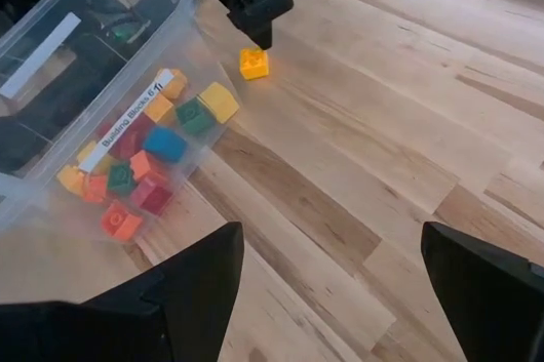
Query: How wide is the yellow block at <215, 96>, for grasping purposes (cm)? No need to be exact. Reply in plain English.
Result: It's about 3 cm across.
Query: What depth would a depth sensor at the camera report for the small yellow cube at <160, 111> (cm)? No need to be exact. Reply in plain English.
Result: It's 31 cm away.
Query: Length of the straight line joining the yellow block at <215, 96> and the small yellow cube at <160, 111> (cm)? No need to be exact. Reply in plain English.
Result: Looks like 7 cm.
